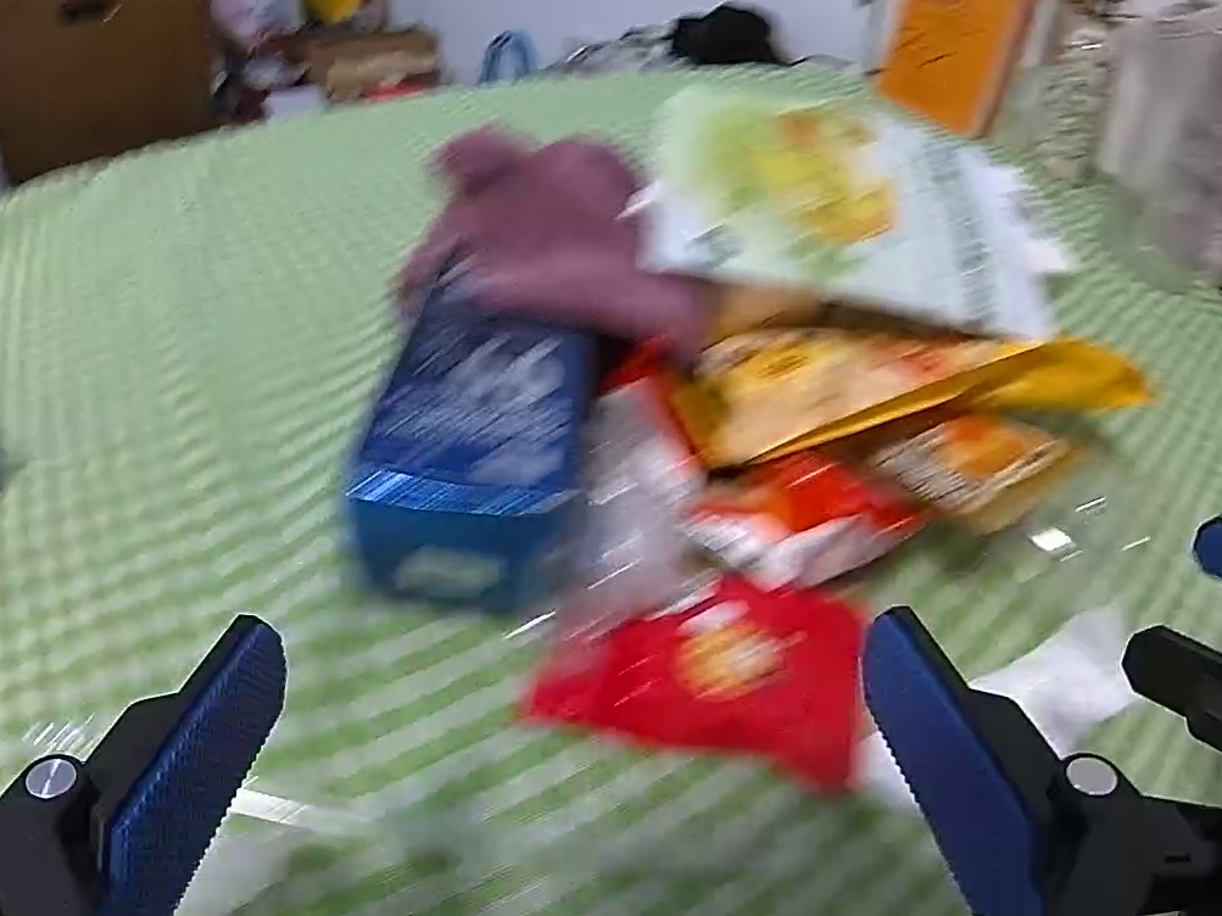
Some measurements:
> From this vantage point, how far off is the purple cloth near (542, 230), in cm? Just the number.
25.3
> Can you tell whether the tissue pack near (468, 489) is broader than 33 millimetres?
Yes.
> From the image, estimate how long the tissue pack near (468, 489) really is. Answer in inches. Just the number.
3.6
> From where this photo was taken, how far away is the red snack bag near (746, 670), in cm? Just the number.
19.2
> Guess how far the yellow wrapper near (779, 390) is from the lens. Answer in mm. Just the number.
246
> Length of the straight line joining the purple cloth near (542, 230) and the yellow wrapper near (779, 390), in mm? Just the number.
97
